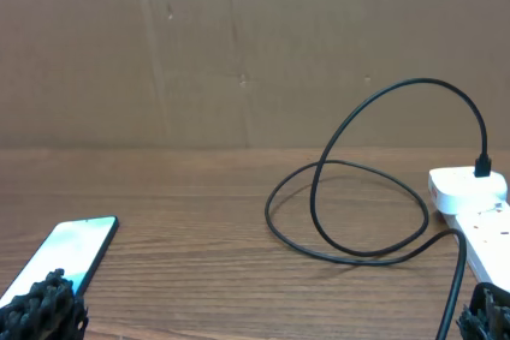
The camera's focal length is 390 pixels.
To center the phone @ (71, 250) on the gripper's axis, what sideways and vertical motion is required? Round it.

Shift 23 centimetres to the left and 19 centimetres down.

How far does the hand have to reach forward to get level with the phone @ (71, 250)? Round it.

About 27 centimetres, forward only.

